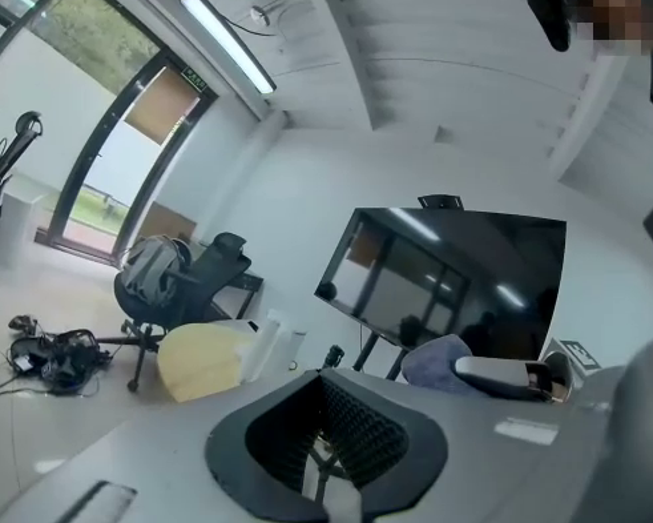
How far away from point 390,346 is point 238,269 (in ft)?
3.784

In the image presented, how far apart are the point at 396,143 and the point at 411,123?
0.320m

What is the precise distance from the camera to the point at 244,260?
136.6 cm

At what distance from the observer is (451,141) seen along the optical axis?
1.507 metres

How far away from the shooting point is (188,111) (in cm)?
178.8

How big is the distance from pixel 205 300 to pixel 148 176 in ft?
6.250

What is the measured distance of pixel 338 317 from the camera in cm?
147.4

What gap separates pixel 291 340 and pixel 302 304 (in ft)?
3.671

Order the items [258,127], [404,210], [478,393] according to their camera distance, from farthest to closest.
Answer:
1. [258,127]
2. [404,210]
3. [478,393]

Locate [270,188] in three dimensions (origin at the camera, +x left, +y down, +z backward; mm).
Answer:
(620, -828, -2122)

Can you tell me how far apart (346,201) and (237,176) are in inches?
56.73

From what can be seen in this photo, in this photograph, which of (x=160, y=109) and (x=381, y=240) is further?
(x=160, y=109)

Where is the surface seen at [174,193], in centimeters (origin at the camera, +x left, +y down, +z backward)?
(175.7, -80.2, -190.6)

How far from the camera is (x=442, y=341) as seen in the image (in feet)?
0.679

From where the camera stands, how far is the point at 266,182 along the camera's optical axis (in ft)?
7.146

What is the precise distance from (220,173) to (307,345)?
91.05 inches

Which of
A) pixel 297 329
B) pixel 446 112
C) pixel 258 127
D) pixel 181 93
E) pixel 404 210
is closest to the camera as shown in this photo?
pixel 297 329

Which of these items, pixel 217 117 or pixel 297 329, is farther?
pixel 217 117

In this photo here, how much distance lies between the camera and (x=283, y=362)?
1.634 ft

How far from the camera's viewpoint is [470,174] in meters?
1.368

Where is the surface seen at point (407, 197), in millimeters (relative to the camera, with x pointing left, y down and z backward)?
(-651, -508, -1518)

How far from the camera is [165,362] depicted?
0.394 meters

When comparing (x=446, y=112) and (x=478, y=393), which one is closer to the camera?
(x=478, y=393)
